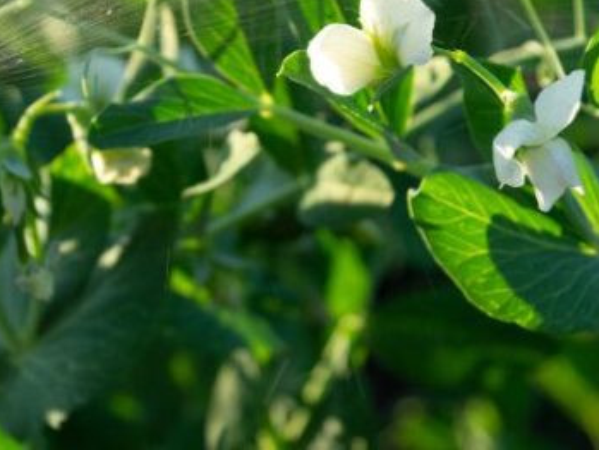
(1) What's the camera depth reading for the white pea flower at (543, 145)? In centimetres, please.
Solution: 66.1 centimetres
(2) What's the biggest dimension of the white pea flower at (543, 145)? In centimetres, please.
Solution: 3.3 centimetres
